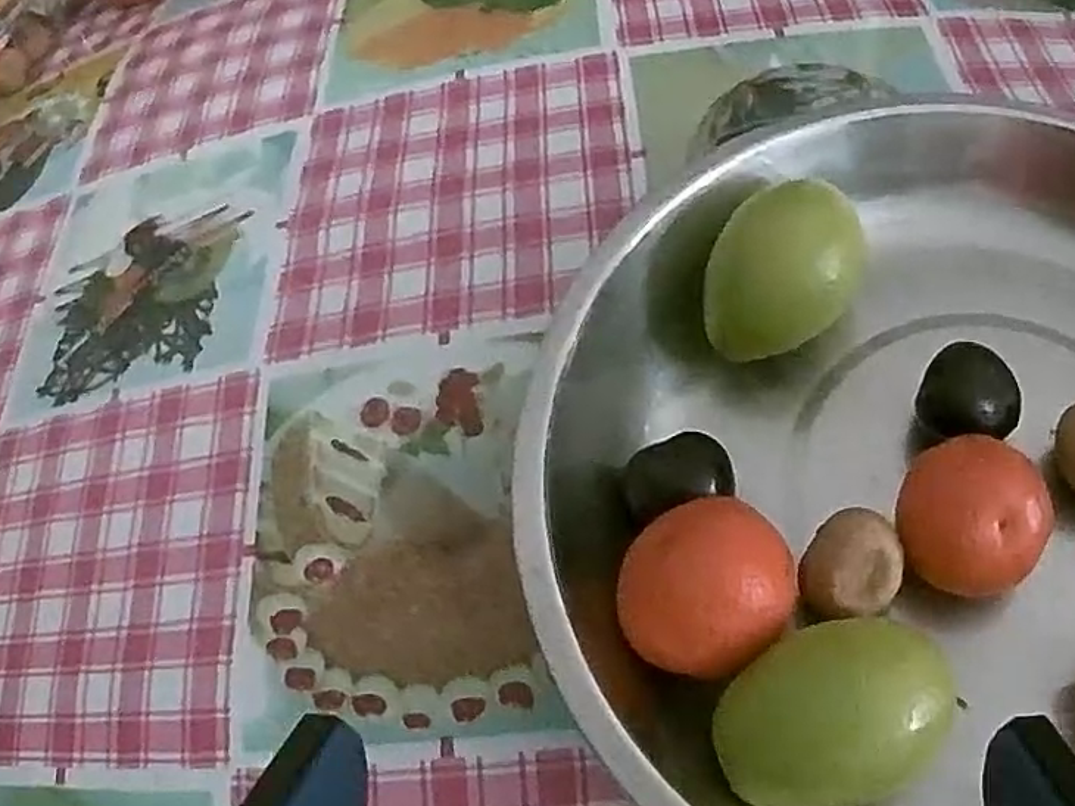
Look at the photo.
- How much is the width of the orange at (710, 573), in mm?
= 40
- need distance the steel bowl at (1044, 240) to the orange at (710, 573)
Use mm.
= 157
